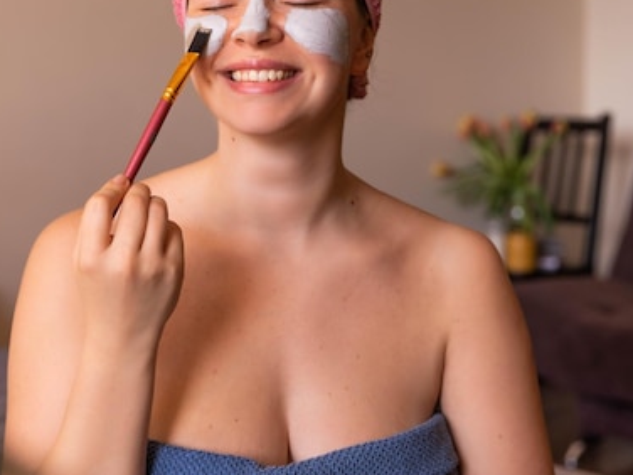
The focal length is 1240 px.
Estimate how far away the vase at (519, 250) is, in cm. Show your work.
Endpoints: (521, 230), (521, 275)
Real span ≈ 15.2 cm
Span in pixels = 275 - 230 = 45 px
Distance = focal length · real span / span in pixels = 1240 · 15.2 / 45 = 418.8 cm
